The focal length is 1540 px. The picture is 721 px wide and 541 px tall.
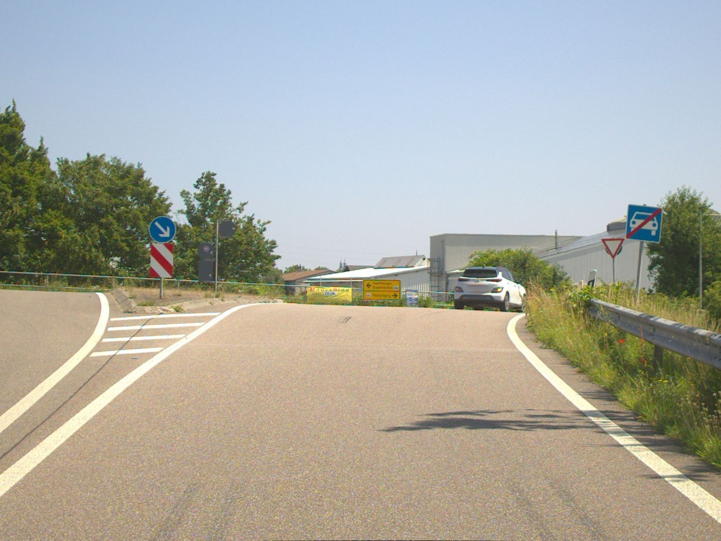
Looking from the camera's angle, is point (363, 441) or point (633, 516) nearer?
point (633, 516)

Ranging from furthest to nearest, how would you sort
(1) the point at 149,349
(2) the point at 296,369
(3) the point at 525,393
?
1. (1) the point at 149,349
2. (2) the point at 296,369
3. (3) the point at 525,393

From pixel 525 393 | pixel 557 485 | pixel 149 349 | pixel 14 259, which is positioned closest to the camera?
pixel 557 485

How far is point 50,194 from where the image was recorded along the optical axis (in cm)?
7466

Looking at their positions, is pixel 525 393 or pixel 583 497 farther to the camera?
pixel 525 393

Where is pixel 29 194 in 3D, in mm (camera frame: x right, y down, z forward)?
(-15722, -3609, 73539)

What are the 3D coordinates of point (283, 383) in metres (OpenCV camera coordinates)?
(-0.81, 1.18, 16.23)

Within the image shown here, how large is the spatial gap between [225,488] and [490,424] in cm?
385

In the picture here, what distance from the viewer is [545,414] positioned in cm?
1372

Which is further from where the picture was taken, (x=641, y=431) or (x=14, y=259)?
(x=14, y=259)

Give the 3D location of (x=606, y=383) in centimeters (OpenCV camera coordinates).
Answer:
(263, 120, 1646)

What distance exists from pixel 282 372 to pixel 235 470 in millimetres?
7279

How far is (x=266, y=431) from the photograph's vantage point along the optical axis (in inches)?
483

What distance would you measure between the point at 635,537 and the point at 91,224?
68.2m

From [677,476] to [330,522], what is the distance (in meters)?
2.85

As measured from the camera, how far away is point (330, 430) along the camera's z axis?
1239cm

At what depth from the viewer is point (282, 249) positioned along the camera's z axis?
250ft

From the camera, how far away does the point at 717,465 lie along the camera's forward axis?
10.6 m

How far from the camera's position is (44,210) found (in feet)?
242

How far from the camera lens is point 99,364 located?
18.5m

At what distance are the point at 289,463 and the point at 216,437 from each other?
1.30m

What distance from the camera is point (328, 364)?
62.2 feet

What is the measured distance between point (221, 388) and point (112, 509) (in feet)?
22.2
